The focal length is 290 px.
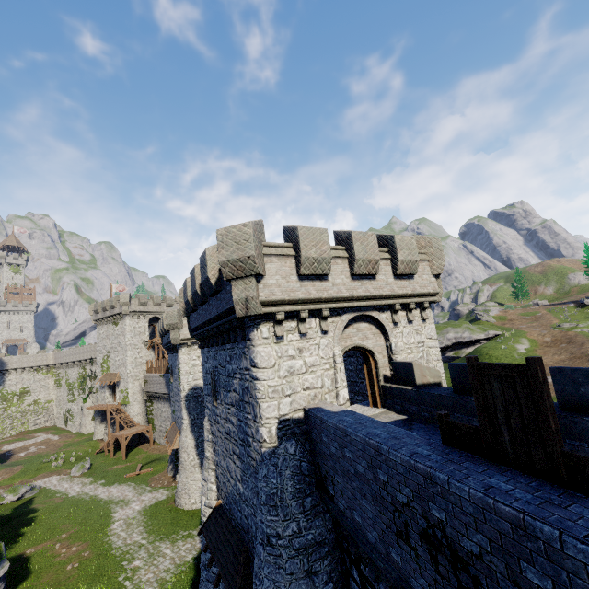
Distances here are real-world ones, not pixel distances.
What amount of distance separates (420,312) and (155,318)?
1947 inches

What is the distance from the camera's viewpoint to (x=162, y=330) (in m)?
31.1

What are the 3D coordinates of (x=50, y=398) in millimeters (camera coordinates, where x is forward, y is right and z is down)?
(64938, -53878, 23033)

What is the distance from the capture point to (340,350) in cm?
1177

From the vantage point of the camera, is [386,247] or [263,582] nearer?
[263,582]

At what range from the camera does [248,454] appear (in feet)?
37.2

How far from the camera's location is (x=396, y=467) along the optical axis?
5.74 meters

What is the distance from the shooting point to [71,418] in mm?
60938

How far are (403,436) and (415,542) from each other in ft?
5.86

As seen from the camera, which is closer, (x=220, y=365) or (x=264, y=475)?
(x=264, y=475)

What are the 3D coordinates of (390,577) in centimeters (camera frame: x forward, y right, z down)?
(631, 206, 607)

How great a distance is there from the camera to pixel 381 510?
6324 millimetres

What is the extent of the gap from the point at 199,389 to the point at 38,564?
1492 centimetres

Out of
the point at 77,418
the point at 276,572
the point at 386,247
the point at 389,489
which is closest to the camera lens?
the point at 389,489

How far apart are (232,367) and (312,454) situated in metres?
4.83

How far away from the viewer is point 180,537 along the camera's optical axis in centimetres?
2117

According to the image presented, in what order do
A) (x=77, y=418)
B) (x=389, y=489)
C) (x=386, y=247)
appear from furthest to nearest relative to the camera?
(x=77, y=418)
(x=386, y=247)
(x=389, y=489)

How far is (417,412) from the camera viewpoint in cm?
1084

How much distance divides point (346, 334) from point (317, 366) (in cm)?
226

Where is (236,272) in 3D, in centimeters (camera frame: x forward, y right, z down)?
(1009, -197, -74)

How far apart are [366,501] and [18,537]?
33.2 metres

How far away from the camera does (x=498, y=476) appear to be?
14.4 feet

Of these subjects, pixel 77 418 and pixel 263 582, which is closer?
pixel 263 582
